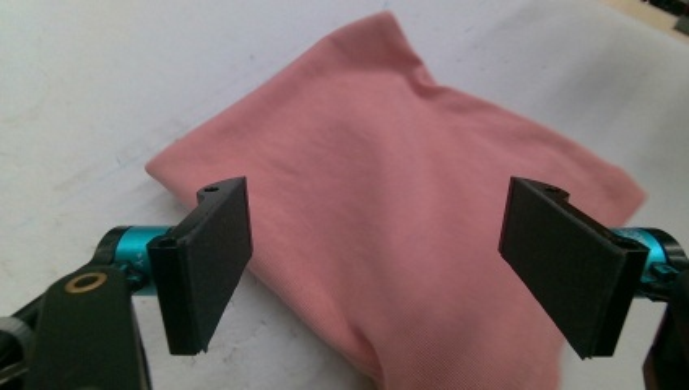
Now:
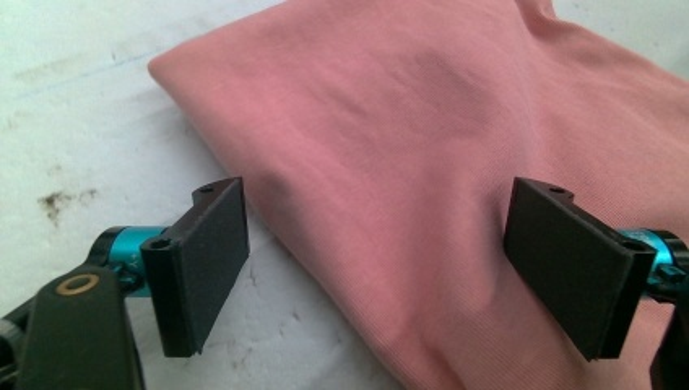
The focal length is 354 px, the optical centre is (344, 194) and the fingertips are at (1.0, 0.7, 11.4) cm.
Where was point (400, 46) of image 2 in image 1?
[318, 121]
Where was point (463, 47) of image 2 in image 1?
[361, 116]
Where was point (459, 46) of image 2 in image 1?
[358, 115]
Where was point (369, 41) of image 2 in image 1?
[297, 121]
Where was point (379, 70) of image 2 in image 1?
[305, 141]
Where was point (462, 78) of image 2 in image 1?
[361, 137]
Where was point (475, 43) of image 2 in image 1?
[369, 111]
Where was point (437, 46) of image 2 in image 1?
[343, 118]
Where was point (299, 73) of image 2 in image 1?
[250, 154]
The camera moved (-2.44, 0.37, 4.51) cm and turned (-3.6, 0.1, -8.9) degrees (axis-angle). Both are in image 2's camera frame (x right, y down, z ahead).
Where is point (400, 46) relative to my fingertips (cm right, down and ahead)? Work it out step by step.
In image 1: (318, 121)
Lens distortion: small
Corrected for the turn = (318, 121) rotated by (3.6, -0.1, 8.9) degrees = (331, 94)
Parallax in x = 331 - 400 = -69 px
Pixels from centre = 331 - 344 = -13 px
Depth = (focal length × move right - pixels from centre × move ahead) / parallax = (354 × (-2.44) - (-13) × 4.51) / (-69) = (-863.76 - (-58.63)) / (-69) = -805.13 / (-69) = 11.7 cm
Right of the camera = (x - centre x) × depth / focal length = (400 - 344) × 11.7 / 354 = 1.9 cm
Down from the camera = (y - centre y) × depth / focal length = (46 - 194) × 11.7 / 354 = -4.9 cm
From the fingertips = (right, down, depth) - fingertips = (1.9, -4.9, 11.7) - (1.0, 0.7, 11.4) = (0.9, -5.6, 0.3) cm
If I closed now, would that point be between the fingertips? no
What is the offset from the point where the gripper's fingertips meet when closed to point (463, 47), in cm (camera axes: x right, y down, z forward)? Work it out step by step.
In image 1: (361, 116)
Lens distortion: small
Corrected for the turn = (361, 116) rotated by (3.6, -0.1, 8.9) degrees = (374, 96)
Parallax in x = 374 - 463 = -89 px
Pixels from centre = 374 - 344 = 30 px
Depth = (focal length × move right - pixels from centre × move ahead) / parallax = (354 × (-2.44) - 30 × 4.51) / (-89) = (-863.76 - 135.3) / (-89) = -999.06 / (-89) = 11.2 cm
Right of the camera = (x - centre x) × depth / focal length = (463 - 344) × 11.2 / 354 = 3.8 cm
Down from the camera = (y - centre y) × depth / focal length = (47 - 194) × 11.2 / 354 = -4.7 cm
From the fingertips = (right, down, depth) - fingertips = (3.8, -4.7, 11.2) - (1.0, 0.7, 11.4) = (2.8, -5.4, -0.2) cm
If I closed now, would that point be between the fingertips? no
